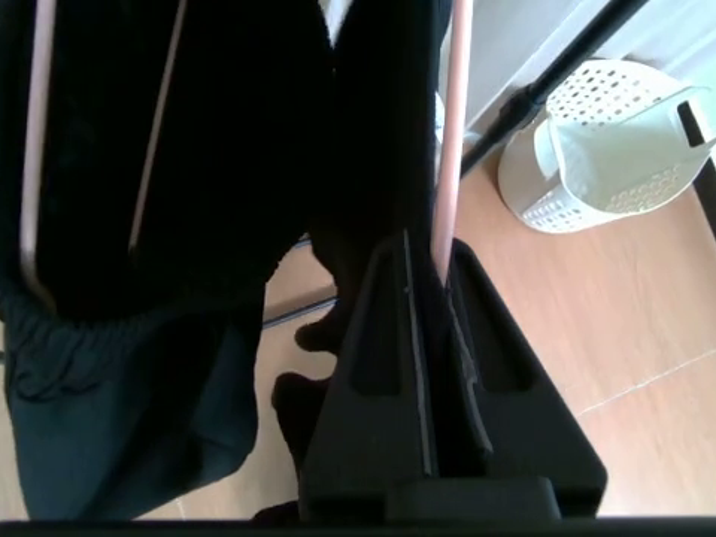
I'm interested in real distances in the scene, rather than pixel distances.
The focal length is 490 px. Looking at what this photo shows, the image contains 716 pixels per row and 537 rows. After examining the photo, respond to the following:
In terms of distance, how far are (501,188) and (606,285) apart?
1.384 feet

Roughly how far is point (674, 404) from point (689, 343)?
0.612 feet

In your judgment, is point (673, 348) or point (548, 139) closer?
point (548, 139)

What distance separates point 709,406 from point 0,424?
1.80 m

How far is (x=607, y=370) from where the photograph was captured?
1.33m

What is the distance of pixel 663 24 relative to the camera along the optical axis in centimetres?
99.1

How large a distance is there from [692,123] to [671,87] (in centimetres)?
10.0

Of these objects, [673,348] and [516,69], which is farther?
[673,348]

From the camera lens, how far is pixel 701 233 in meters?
1.43

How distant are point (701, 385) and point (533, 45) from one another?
1.14 metres

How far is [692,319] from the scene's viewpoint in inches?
54.63

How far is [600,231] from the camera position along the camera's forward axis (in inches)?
55.07

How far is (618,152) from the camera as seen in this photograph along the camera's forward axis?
1.31 meters

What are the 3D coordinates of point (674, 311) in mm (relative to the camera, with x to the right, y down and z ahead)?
(939, 126, 1387)

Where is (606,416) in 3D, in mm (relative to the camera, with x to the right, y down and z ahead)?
(688, 411, 1311)

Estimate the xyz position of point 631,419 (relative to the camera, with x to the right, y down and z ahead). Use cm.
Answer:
(76.5, 42.3, 131.6)

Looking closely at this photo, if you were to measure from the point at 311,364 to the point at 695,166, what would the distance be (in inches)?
40.26

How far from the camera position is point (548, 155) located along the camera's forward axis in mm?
1068

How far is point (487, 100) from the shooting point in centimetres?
102.4

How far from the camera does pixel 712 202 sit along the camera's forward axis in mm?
1405
